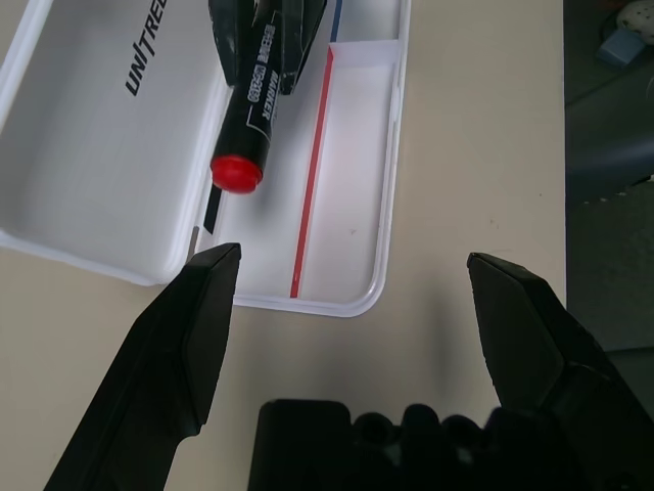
Is the point at column 398, row 117 less than 8 cm out from the lens? Yes or no?
no

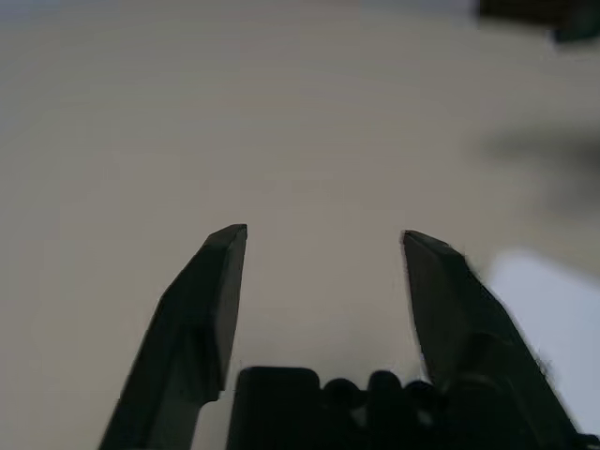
Is the point at column 479, row 142 less than 59 cm out from the lens? Yes or no?
yes

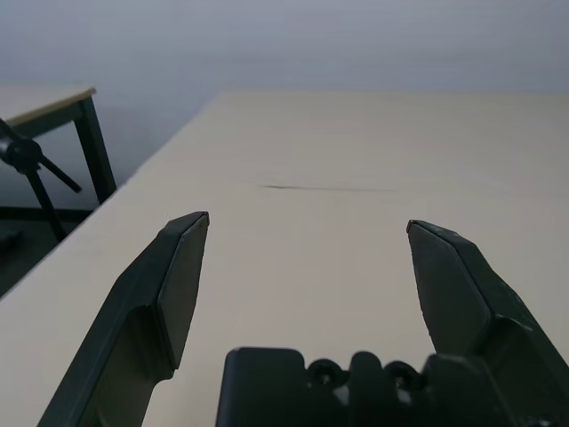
Is the point at column 449, row 220 less than 22 cm out from the lens? Yes or no?
no

